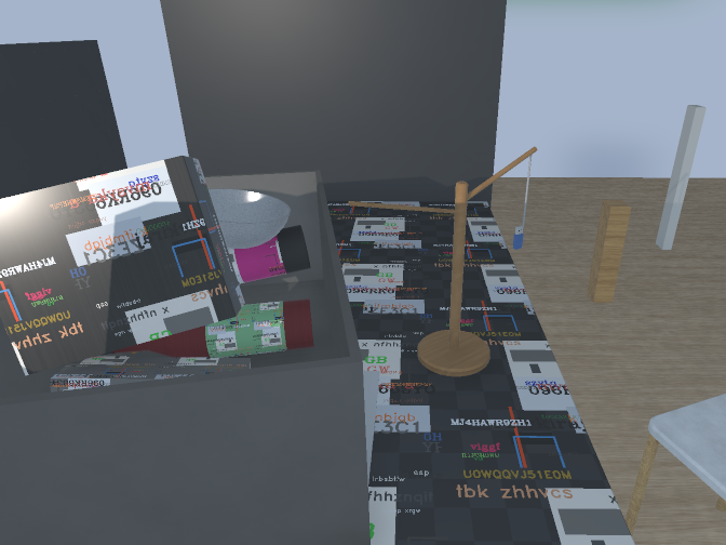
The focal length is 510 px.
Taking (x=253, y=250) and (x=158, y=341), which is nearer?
(x=158, y=341)

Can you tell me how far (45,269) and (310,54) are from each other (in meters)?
1.006

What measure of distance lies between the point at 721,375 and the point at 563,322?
0.698 meters

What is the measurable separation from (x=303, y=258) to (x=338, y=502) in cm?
45.3

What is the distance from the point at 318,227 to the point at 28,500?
64.2 cm

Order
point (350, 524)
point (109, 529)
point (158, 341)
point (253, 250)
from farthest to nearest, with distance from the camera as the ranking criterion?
1. point (253, 250)
2. point (158, 341)
3. point (350, 524)
4. point (109, 529)

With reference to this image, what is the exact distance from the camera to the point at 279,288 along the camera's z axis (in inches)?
39.33

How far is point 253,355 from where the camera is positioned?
0.800 m

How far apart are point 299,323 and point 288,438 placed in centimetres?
34.5

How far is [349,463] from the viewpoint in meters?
0.449

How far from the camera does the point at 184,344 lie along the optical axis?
2.461ft

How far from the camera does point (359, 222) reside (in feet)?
4.363

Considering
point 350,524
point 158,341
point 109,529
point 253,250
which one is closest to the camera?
point 109,529

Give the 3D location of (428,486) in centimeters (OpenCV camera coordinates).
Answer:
(7.3, 23.7, 56.3)

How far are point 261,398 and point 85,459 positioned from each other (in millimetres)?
139

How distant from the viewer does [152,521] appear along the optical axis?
445 mm

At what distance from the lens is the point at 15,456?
1.308ft

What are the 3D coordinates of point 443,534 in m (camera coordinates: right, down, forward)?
(0.081, 0.264, 0.508)

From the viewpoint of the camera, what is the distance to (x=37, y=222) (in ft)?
1.632

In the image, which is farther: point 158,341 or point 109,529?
point 158,341

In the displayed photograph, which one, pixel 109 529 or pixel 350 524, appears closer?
pixel 109 529

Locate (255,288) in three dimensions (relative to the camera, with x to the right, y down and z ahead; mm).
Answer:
(-205, 30, 1003)

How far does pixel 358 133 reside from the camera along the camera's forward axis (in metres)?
1.402
